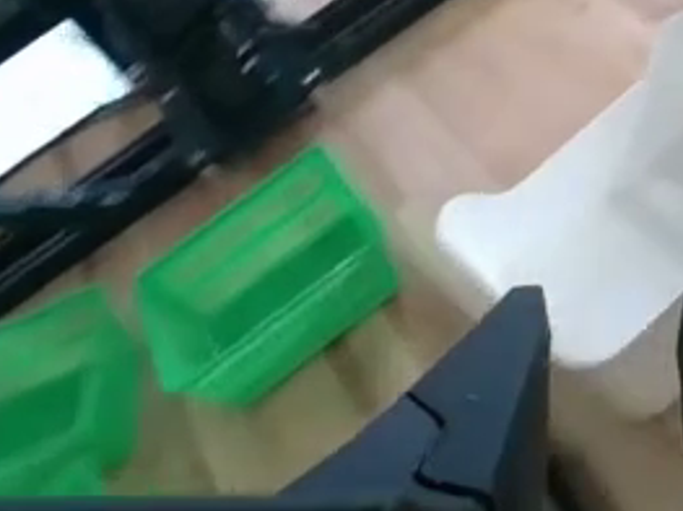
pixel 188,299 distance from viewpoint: 599mm
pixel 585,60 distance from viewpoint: 576mm
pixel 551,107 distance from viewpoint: 568mm
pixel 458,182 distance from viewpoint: 571mm
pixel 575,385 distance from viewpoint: 439mm
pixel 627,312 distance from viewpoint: 444mm
